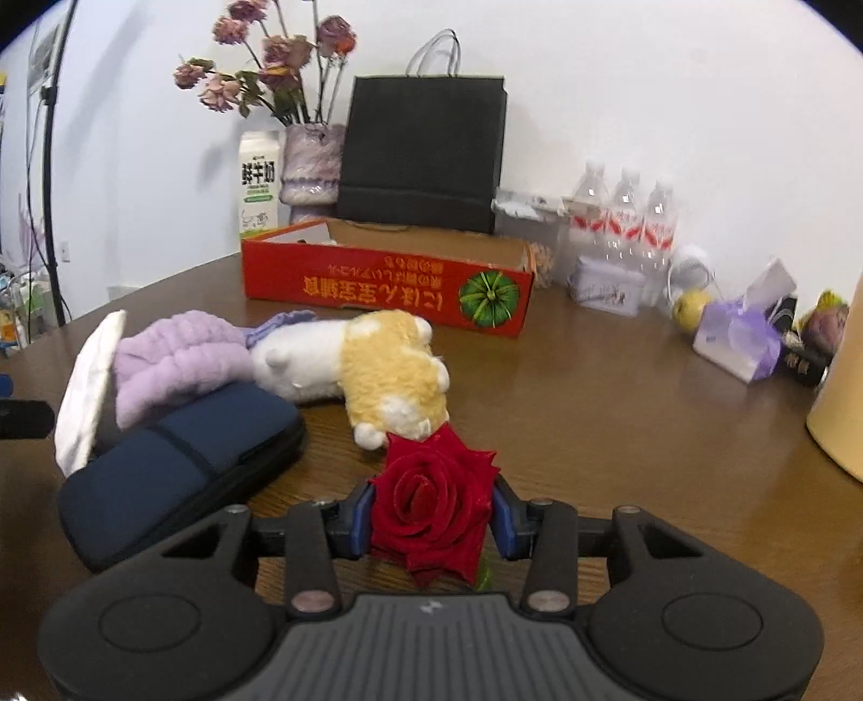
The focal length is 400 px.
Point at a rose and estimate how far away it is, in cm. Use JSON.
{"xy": [435, 504], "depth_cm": 11.8}
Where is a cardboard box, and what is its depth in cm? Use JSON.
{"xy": [386, 289], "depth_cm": 39.4}
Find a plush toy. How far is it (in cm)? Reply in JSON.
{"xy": [372, 367], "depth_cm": 21.1}
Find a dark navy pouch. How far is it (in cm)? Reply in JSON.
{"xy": [178, 464], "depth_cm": 15.0}
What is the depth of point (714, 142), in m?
0.463
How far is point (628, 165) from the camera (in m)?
0.539
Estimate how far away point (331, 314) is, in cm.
40.6
